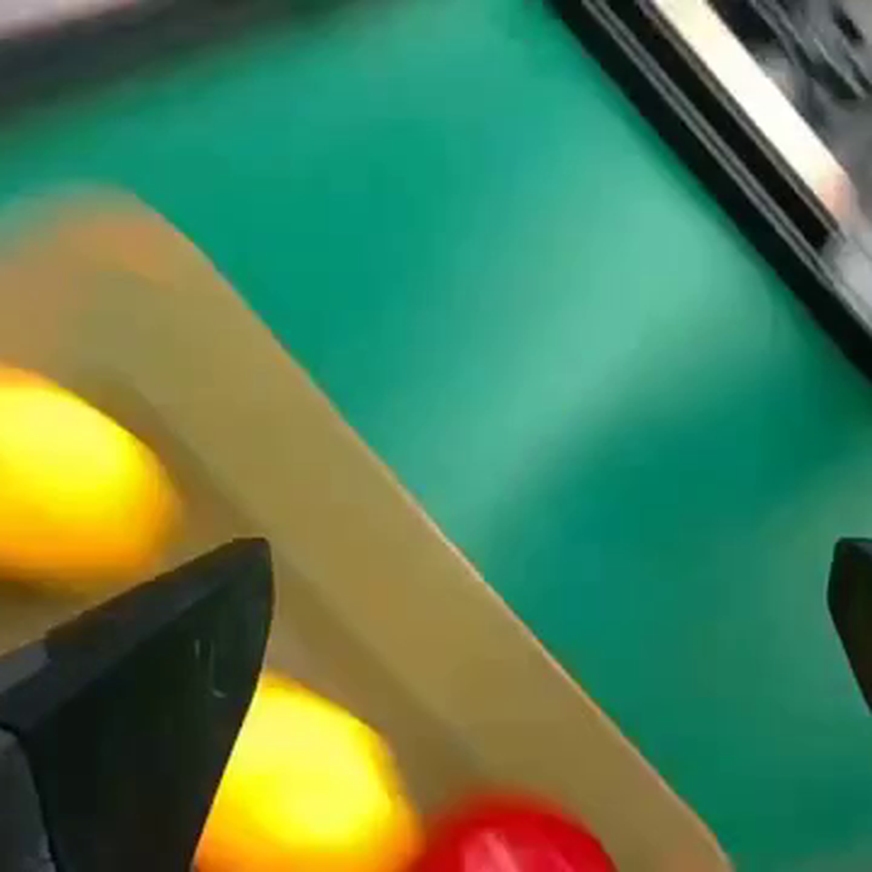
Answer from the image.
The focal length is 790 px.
The yellow lemon located at (8,475) sits on which side of the fingers, left or right?
Options: right | left
left

Does the TCP fall short of the yellow lemon located at (8,475) after 1 inch along its heading?
Options: No | Yes
Yes

